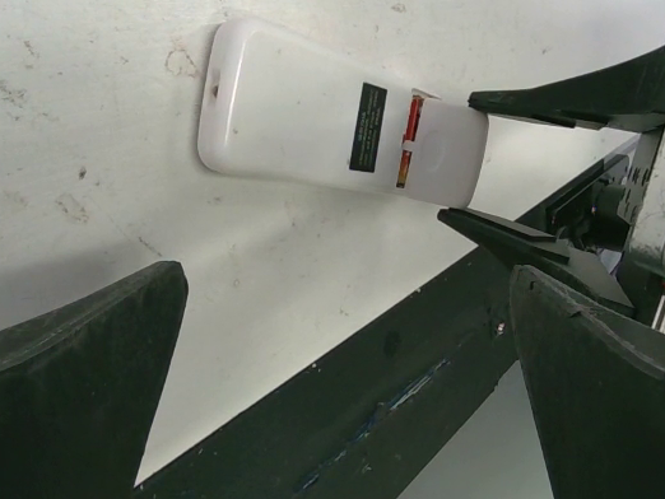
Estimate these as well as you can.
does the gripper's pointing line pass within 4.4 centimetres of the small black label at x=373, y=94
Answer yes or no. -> Yes.
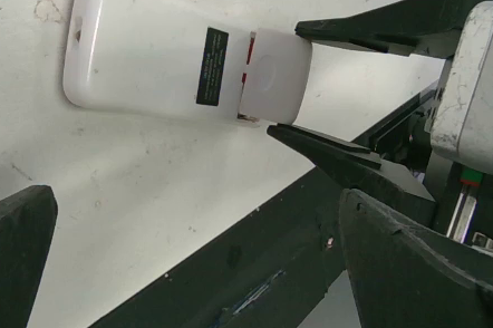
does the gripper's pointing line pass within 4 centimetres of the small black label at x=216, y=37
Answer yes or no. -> Yes.
